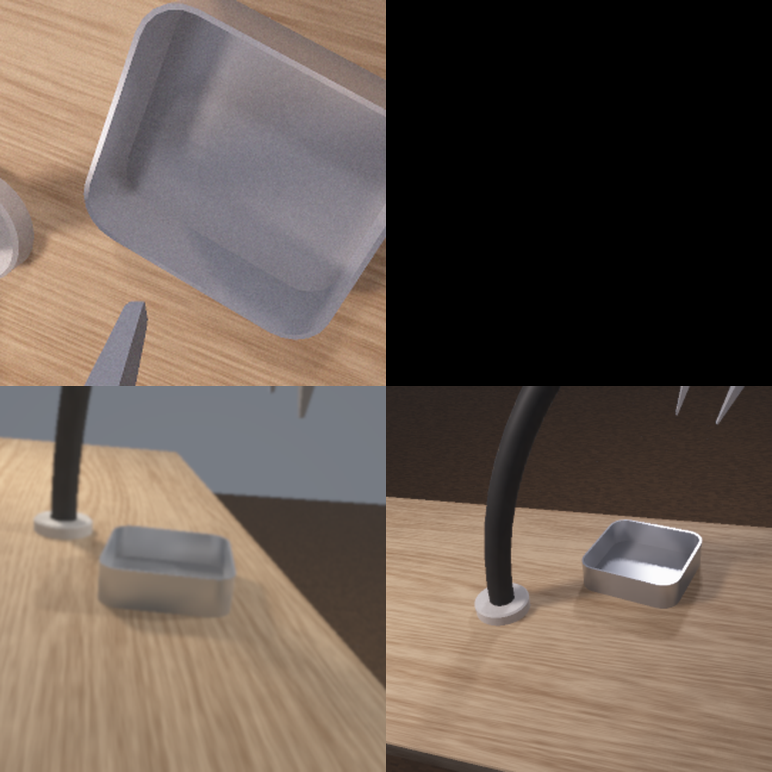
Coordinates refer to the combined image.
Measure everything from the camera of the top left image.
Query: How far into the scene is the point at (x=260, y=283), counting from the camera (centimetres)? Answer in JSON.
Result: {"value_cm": 38.1}
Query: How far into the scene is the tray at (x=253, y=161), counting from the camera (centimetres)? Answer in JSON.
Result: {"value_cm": 36.1}
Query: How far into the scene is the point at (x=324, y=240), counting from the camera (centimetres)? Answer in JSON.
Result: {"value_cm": 36.4}
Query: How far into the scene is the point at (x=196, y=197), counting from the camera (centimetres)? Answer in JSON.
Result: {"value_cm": 39.1}
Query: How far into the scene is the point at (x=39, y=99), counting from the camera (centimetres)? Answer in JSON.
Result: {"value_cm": 41.4}
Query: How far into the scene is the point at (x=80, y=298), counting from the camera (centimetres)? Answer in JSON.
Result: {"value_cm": 48.2}
